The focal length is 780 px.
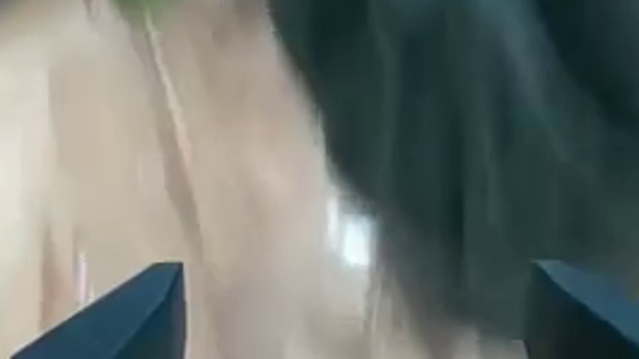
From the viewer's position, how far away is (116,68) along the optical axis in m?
0.555

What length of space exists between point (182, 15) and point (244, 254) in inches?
7.98

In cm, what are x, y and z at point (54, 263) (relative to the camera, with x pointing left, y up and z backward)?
(17.0, -5.4, -49.6)

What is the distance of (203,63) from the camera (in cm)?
52.2

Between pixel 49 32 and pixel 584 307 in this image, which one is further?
pixel 49 32

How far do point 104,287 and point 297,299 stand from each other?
0.132 m

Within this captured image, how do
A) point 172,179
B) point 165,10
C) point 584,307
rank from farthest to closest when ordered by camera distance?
point 165,10 > point 172,179 > point 584,307

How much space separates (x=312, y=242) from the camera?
1.397 feet

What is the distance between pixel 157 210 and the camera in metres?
0.481

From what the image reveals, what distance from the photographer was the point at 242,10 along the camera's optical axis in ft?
1.737

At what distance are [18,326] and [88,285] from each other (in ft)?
0.180

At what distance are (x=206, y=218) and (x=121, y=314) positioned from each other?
0.381m

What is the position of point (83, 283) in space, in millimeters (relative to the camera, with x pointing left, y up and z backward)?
(146, -64, -479)

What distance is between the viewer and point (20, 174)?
54.7 cm

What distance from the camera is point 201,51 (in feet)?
1.732

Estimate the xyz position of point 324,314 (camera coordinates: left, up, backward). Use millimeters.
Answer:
(-2, -69, -404)

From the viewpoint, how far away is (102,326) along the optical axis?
0.267 ft

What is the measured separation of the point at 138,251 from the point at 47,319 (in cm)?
7.2

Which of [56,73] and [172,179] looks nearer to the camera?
[172,179]

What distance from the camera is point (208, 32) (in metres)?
0.533

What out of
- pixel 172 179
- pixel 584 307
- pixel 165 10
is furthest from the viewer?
pixel 165 10

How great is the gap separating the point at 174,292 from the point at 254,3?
45.5 centimetres
